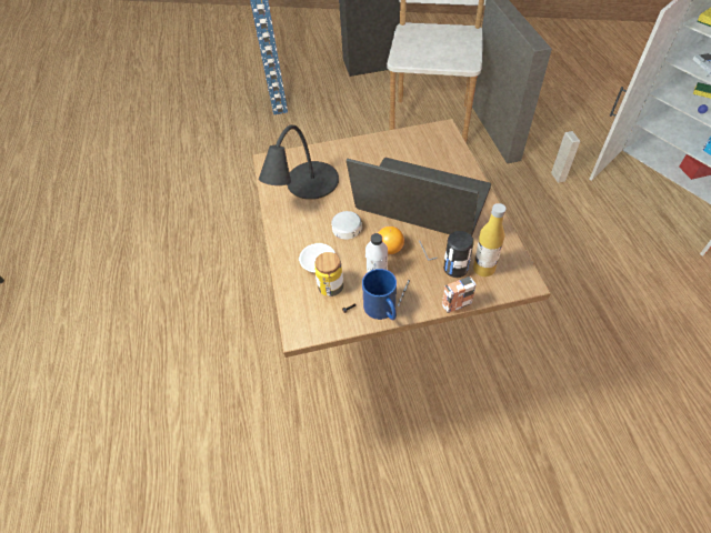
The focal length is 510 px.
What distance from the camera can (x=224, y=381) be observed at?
1.968 m

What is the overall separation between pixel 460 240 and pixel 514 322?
91.3 centimetres

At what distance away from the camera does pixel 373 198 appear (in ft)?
4.758

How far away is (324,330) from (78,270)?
5.208 ft

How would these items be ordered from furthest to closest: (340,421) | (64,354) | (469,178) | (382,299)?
(64,354) > (340,421) > (469,178) > (382,299)

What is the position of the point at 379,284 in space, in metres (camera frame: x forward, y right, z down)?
(1.320, 0.061, 0.047)

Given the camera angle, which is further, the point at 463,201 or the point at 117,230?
the point at 117,230

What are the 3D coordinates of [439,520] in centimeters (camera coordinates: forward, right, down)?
(164.0, 26.8, 81.1)

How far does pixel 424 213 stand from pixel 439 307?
0.270 m

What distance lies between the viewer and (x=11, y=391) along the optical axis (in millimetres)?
1983

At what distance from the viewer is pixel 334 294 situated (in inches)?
52.83

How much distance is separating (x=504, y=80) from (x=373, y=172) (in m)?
1.460

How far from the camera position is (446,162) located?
1.649 metres

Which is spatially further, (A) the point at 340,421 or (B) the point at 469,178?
(A) the point at 340,421

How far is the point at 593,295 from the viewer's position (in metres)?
2.128

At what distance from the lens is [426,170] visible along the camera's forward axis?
1613 millimetres

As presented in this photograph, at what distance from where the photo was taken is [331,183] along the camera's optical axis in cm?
158.7

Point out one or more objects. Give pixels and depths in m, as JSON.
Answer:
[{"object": "laptop", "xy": [418, 194], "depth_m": 1.351}, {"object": "mug", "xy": [379, 287], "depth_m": 1.328}, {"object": "can", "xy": [458, 253], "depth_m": 1.285}, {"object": "bottle", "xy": [490, 243], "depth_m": 1.262}]
